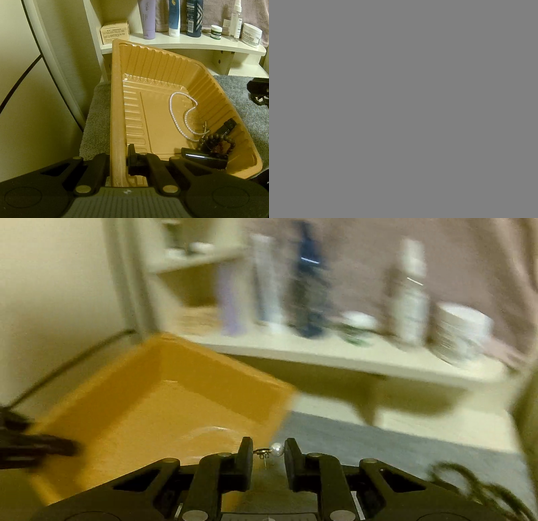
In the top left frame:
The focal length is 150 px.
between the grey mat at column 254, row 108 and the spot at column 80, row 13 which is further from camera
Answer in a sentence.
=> The spot at column 80, row 13 is farther.
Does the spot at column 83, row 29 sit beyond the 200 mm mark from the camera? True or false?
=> True
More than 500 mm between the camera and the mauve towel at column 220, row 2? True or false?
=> False
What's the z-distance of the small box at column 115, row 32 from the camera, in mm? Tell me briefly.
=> 300 mm or so.
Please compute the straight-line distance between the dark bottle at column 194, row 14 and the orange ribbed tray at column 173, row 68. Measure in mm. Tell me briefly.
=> roughly 151 mm
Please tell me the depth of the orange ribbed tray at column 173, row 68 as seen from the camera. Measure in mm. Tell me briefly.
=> Around 304 mm.
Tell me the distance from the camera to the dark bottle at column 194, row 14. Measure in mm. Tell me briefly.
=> Roughly 278 mm.
